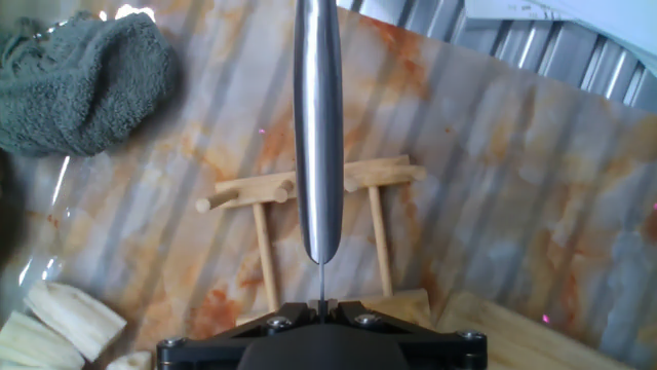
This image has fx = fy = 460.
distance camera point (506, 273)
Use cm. 39.4 cm or so.
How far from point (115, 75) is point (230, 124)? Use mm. Estimated: 90 mm.
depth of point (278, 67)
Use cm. It's roughly 37.6 cm from the lens.
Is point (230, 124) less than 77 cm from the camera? yes
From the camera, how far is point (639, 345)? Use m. Close to 0.402 m.
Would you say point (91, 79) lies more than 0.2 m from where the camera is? yes
